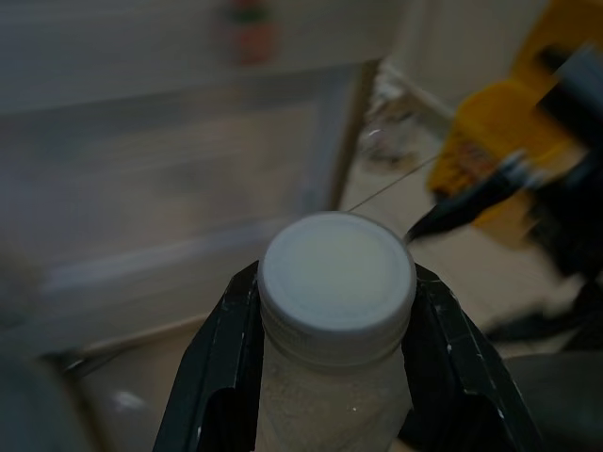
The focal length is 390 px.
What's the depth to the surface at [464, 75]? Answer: The surface at [464, 75] appears at a camera distance of 880 millimetres.
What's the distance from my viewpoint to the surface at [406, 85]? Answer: Looking through the camera, the surface at [406, 85] is about 955 millimetres away.
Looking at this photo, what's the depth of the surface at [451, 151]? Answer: From the viewpoint of this photo, the surface at [451, 151] is 841 millimetres away.
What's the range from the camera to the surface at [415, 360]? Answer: The camera's distance to the surface at [415, 360] comes out to 83 millimetres.
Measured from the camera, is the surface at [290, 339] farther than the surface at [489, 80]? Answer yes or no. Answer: No.
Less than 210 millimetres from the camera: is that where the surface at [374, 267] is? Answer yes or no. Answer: Yes.
